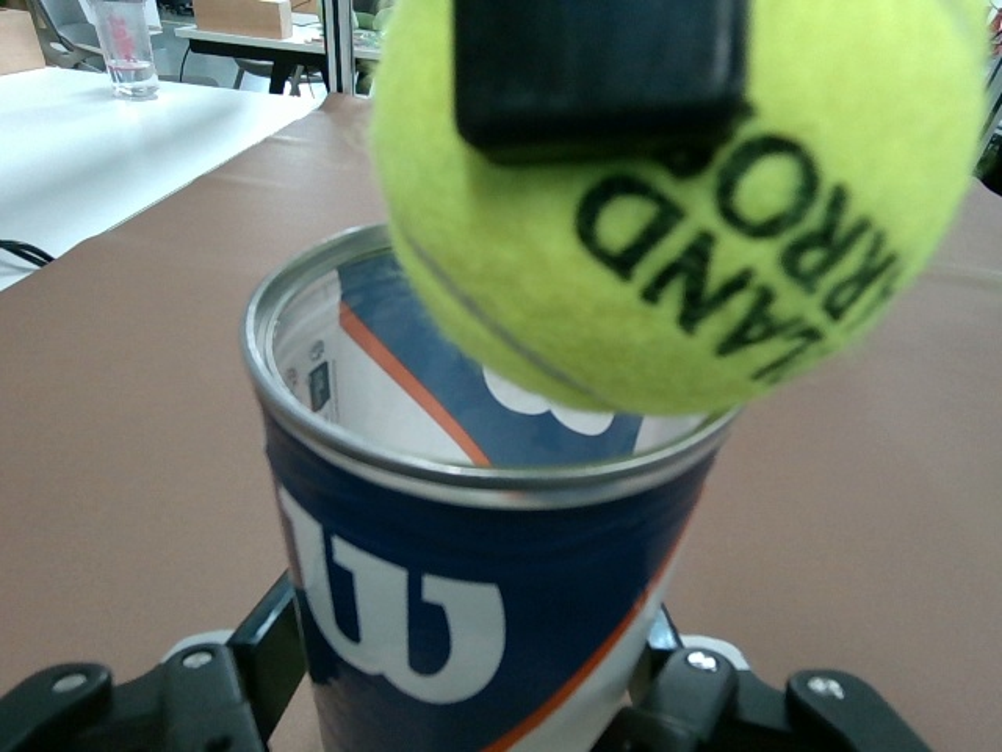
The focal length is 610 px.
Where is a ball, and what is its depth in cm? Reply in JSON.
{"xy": [689, 218], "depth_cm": 6.1}
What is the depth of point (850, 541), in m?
0.337
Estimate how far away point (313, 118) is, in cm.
101.4
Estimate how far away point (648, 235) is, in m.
0.062
